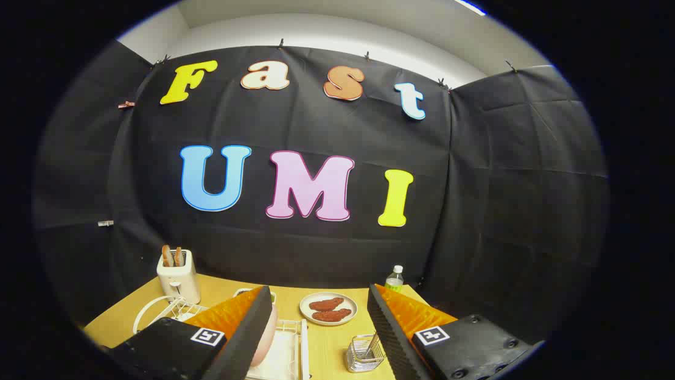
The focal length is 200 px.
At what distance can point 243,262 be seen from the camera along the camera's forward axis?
70.4 cm

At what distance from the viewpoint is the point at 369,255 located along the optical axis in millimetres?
870

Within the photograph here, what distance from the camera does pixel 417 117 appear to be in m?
0.968

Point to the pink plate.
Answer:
(265, 345)

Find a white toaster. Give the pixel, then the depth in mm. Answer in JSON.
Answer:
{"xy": [178, 276], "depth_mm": 381}

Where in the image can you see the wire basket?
(364, 354)

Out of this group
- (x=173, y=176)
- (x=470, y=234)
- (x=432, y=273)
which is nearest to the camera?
(x=173, y=176)

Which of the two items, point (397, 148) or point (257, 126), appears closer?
point (257, 126)

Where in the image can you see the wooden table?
(330,369)

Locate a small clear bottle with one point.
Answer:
(394,279)

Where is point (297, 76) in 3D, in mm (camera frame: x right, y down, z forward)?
(-172, -625, 790)

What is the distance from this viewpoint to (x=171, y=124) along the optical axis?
0.613m

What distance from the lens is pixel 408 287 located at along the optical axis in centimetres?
74.5

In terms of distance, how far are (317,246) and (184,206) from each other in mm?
599

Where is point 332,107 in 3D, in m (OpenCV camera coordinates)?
(-0.016, -0.435, 0.844)

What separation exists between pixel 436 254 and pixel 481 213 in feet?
1.205

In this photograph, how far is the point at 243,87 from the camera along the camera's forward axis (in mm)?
718

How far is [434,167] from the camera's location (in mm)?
998

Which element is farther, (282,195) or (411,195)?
(411,195)

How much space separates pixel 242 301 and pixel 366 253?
83.3 centimetres

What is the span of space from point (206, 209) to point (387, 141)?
87.3 cm

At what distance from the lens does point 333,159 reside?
2.739 feet

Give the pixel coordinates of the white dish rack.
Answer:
[285, 360]
